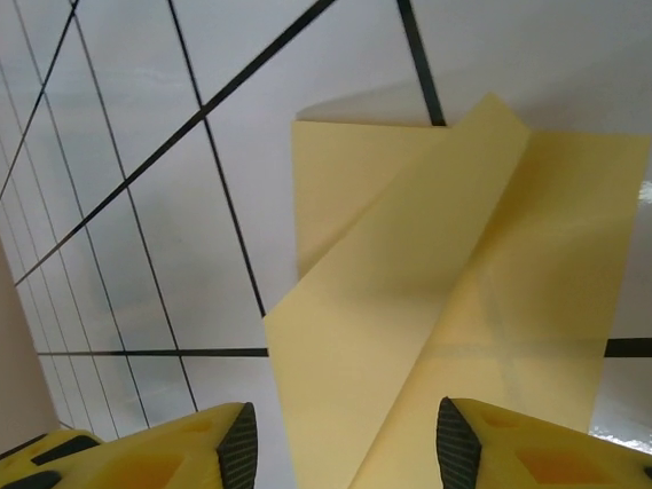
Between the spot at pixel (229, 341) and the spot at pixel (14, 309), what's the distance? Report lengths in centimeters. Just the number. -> 60.4
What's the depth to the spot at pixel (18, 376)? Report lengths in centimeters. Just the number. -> 64.5
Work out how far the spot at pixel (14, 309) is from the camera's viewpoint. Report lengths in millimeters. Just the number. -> 655
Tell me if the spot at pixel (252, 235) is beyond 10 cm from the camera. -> Yep
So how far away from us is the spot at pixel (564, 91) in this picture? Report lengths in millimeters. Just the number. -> 86
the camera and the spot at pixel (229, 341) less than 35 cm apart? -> Yep
